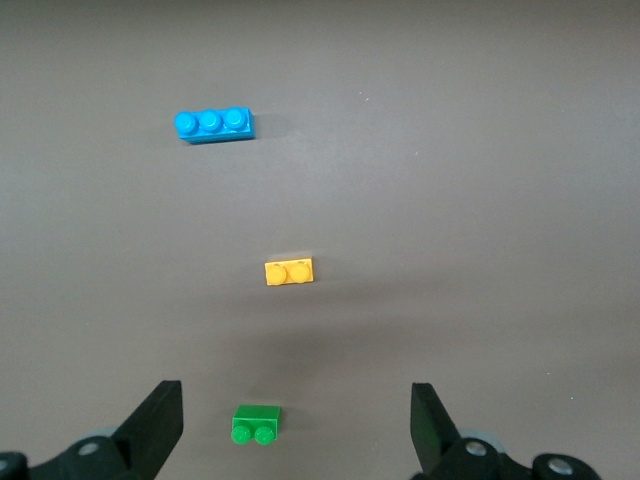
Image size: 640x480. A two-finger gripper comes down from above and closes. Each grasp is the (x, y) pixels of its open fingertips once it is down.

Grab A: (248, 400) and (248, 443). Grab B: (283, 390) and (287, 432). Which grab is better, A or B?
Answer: A

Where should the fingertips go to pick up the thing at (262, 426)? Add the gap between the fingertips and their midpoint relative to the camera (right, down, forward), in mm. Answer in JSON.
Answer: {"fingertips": [[227, 424], [287, 425]], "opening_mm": 87, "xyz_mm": [-94, 258, 550]}

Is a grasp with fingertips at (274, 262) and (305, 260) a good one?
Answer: No

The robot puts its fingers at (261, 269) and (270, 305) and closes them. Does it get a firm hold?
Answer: No

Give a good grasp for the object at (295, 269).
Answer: [[288, 251], [292, 287]]

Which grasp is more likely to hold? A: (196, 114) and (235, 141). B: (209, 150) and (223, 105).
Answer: B

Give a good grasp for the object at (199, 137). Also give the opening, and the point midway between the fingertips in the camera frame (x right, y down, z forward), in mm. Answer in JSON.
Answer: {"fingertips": [[215, 105], [220, 147]], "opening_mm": 55, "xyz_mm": [-141, -157, 517]}

